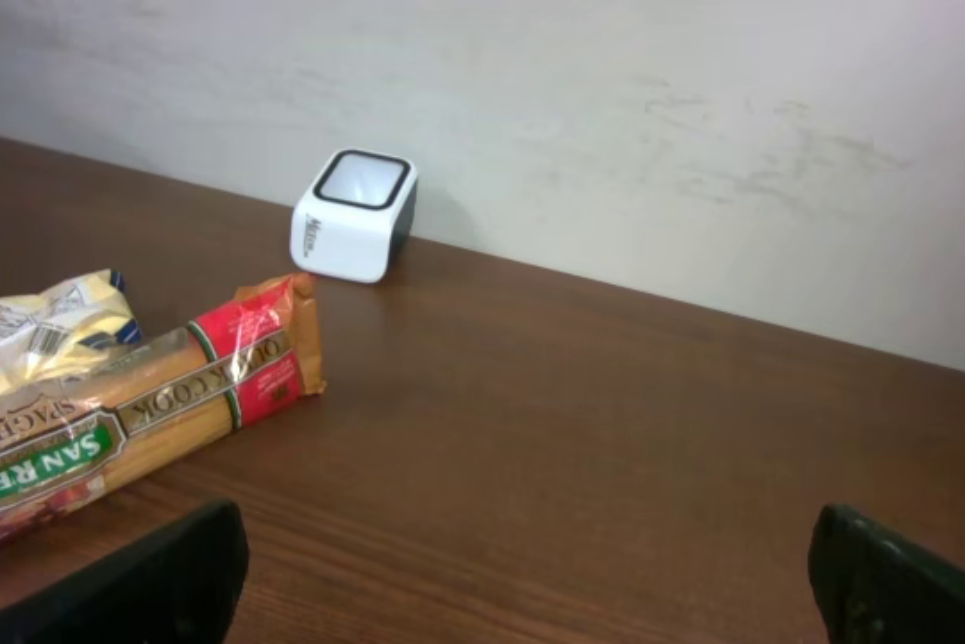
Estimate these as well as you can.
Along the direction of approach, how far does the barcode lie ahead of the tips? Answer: 7.9 inches
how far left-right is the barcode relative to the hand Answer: left 10.0 inches
